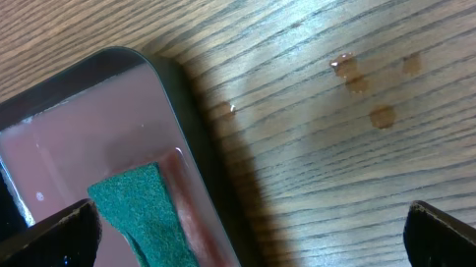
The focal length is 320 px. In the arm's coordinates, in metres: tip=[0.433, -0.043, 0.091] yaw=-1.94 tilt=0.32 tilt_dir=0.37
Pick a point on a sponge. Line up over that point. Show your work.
Sponge: at (141, 211)
Spot straight below the gripper: (287, 129)
Offset right in the image ≈ -0.084 m
Offset up in the image ≈ -0.050 m
Image right, in the arm's axes = (cos(yaw), sin(yaw)) = (cos(-1.94), sin(-1.94)) = (-0.361, -0.933)
Image up, in the arm's axes = (-sin(yaw), cos(yaw)) = (0.933, -0.361)
Move = offset right × image right + offset up × image up = -0.084 × (-0.361, -0.933) + (-0.050) × (0.933, -0.361) = (-0.016, 0.096) m
Target = tip + move = (0.433, -0.043) + (-0.016, 0.096) = (0.417, 0.053) m
Length of the move = √((-0.016)² + 0.096²) = 0.097 m
Already lined up (within 0.02 m)? 0.097 ≥ 0.02, so no
